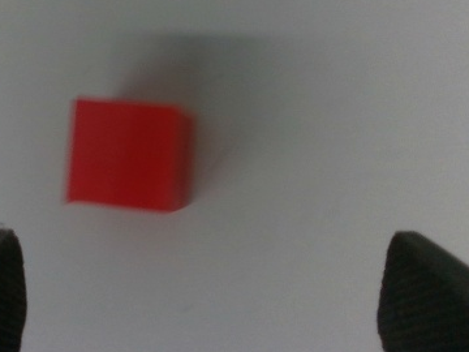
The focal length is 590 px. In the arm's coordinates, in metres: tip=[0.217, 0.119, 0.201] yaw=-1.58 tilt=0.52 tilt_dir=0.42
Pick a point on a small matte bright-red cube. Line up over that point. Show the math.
Small matte bright-red cube: pixel (132, 134)
Spot straight below the gripper: (267, 222)
Offset right in the image ≈ -0.052 m
Offset up in the image ≈ 0.041 m
Image right, in the arm's axes = (cos(yaw), sin(yaw)) = (cos(-1.58), sin(-1.58)) = (-0.009, -1.000)
Image up, in the arm's axes = (-sin(yaw), cos(yaw)) = (1.000, -0.009)
Move = offset right × image right + offset up × image up = -0.052 × (-0.009, -1.000) + 0.041 × (1.000, -0.009) = (0.041, 0.052) m
New position = tip + move = (0.217, 0.119) + (0.041, 0.052) = (0.258, 0.171) m
Length of the move = √(0.041² + 0.052²) = 0.066 m
Lined up to begin with (within 0.02 m)? 0.066 ≥ 0.02, so no
